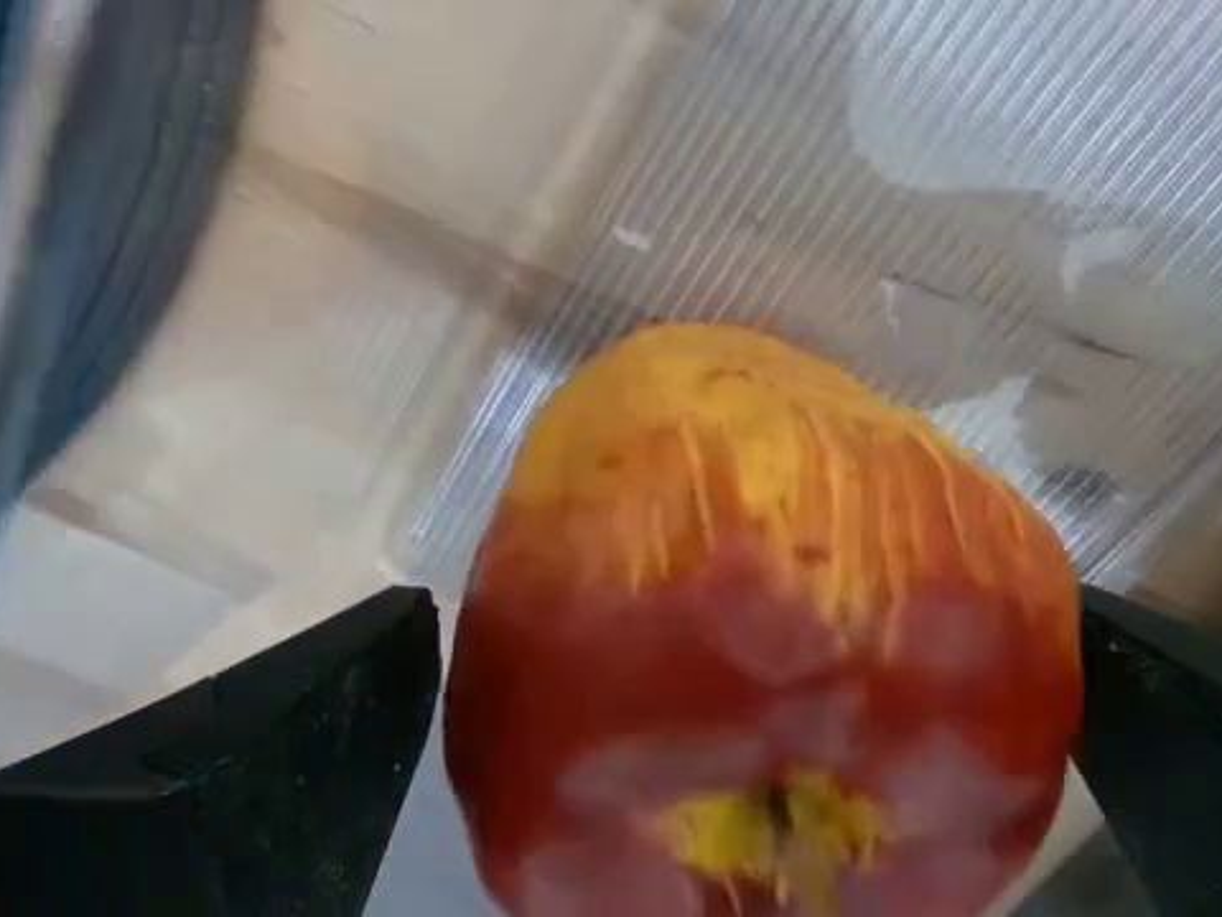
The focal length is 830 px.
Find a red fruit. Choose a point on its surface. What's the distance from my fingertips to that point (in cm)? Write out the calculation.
Where the fingertips would meet: pixel (749, 602), depth ≈ 10.9 cm
Red fruit: pixel (752, 587), depth ≈ 7.5 cm
Forward = object depth − fingertip depth = 7.5 − 10.9 = -3.4 cm
Right of the fingertips ≈ -0.3 cm
Down from the fingertips ≈ -0.7 cm
Total distance = √(forward² + right² + down²) = √((-3.4)² + (-0.3)² + (-0.7)²) = 3.5 cm
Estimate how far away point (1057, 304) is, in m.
0.144
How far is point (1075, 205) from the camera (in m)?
0.137
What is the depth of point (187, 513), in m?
0.176
